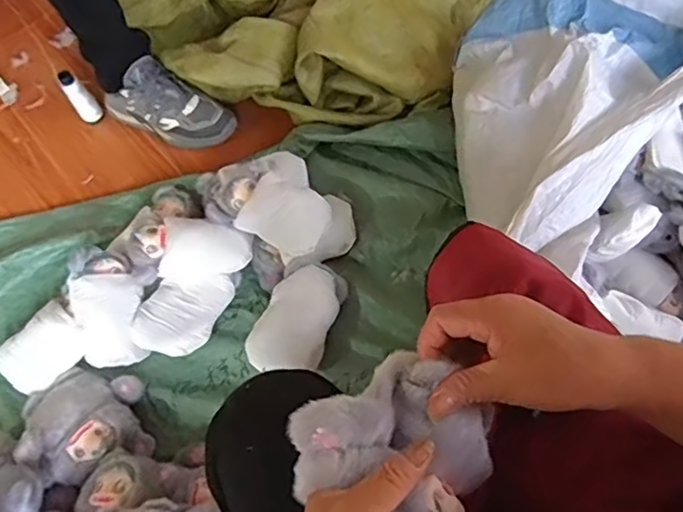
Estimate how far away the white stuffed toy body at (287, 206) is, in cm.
98.2
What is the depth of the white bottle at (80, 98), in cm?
109.8
